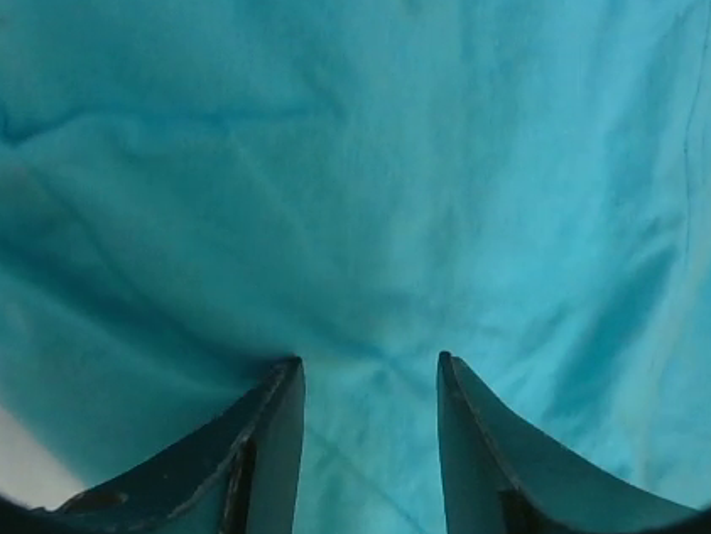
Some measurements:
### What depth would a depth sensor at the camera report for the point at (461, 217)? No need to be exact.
15 cm

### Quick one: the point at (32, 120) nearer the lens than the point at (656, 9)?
Yes

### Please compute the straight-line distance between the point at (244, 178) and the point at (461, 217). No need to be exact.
5 cm

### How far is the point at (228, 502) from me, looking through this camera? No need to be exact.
8 cm

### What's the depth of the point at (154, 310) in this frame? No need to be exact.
13 cm

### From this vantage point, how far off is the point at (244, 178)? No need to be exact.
13 cm

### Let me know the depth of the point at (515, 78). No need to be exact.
15 cm

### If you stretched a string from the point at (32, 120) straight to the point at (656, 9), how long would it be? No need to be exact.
14 cm

